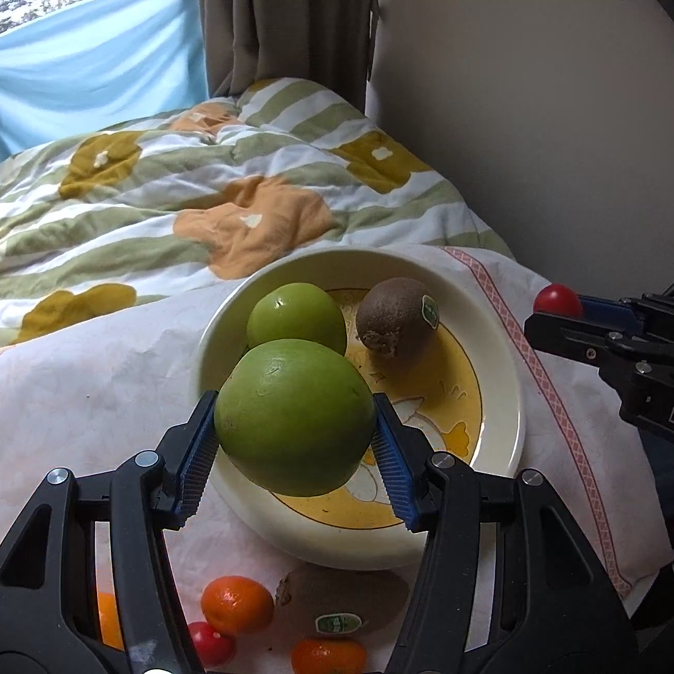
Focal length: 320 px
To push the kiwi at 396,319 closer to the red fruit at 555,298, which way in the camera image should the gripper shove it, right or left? Right
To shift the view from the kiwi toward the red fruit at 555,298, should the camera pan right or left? Right
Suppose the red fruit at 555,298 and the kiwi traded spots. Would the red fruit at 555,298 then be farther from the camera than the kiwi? Yes
